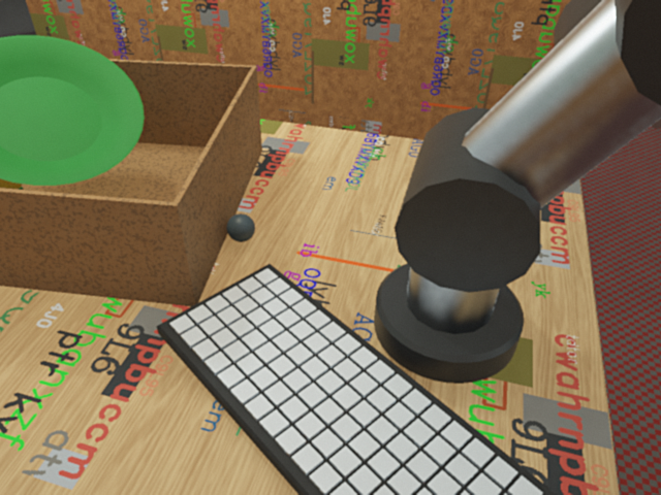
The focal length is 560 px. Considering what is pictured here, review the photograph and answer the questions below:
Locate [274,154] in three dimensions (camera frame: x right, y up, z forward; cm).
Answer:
(-7.7, 12.7, 75.6)

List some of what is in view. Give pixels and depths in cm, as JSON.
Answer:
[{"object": "ball", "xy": [241, 228], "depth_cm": 58.8}, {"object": "plate", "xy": [36, 110], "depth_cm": 60.2}, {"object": "keyboard", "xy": [332, 399], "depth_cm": 43.9}]

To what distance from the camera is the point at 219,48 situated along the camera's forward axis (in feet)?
3.67

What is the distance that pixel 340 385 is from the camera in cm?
44.6

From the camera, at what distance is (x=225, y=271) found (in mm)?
572

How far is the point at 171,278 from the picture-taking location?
0.51m

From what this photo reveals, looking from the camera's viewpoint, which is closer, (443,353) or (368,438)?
(368,438)

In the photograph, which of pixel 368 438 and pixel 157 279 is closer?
pixel 368 438

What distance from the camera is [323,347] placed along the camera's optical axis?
476 mm

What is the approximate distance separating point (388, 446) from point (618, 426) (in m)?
1.02

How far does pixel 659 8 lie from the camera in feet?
0.90

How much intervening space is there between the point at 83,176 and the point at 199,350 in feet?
0.77

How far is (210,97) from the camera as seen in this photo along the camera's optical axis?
0.71 m

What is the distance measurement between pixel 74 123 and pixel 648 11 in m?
0.55

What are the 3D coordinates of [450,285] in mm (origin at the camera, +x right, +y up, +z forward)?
(88, -27, 414)

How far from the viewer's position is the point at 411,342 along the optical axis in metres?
0.46

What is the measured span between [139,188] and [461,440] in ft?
1.57

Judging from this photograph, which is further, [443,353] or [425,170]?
[443,353]
